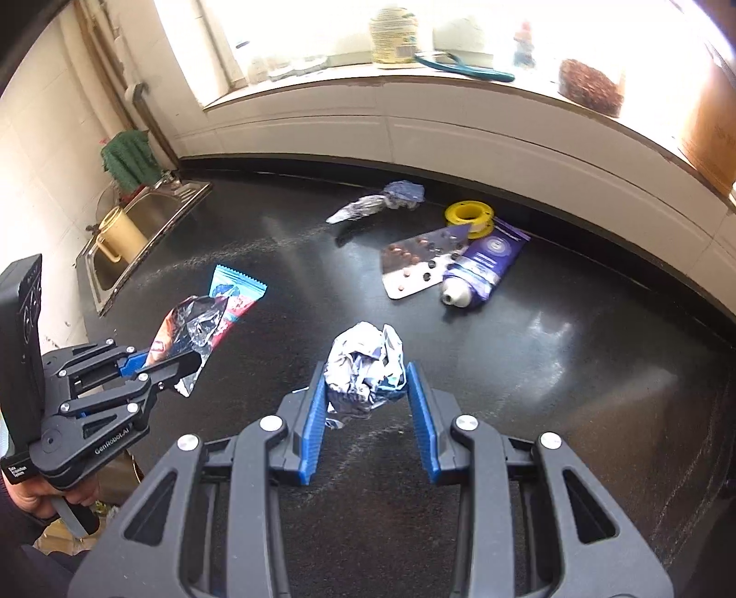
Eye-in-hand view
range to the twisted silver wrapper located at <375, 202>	34 centimeters
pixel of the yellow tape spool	<469, 213>
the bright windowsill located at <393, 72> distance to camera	25 centimeters
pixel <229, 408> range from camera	25 centimeters
